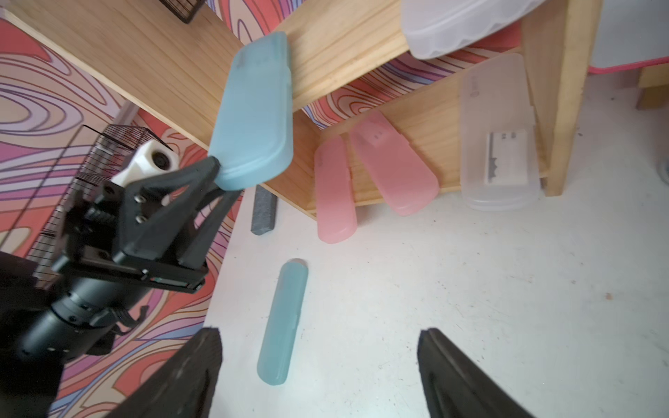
Query: Is pixel (363, 210) more in the foreground than pixel (181, 335)?
Result: Yes.
Query: What's the camera's distance to pixel (601, 110) in centimeters?
Result: 31.3
Query: Figure out whether pixel (315, 225) or pixel (398, 403) is nearer the camera.
Result: pixel (398, 403)
